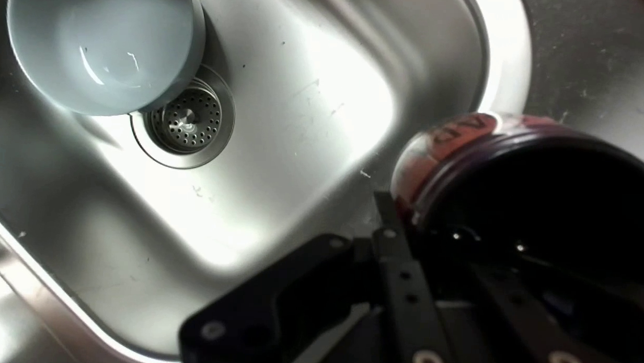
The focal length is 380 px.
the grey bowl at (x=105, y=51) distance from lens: 16.6in
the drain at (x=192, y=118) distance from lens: 16.6in
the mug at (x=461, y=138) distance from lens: 5.8in
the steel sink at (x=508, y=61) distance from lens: 9.6in
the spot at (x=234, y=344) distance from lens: 3.3in
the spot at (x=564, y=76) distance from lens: 9.5in
